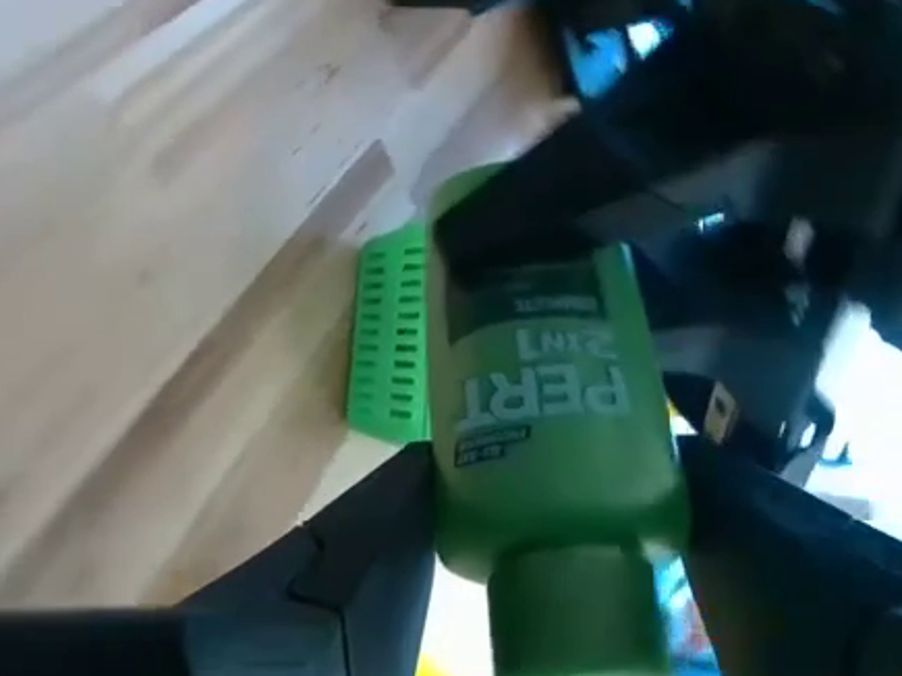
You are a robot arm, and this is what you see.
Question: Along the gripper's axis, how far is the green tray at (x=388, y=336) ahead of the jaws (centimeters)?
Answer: 17.4 centimeters

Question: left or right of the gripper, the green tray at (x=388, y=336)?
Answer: Left

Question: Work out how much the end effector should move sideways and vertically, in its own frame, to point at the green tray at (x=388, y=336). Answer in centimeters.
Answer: 5.9 centimeters left, 4.0 centimeters down

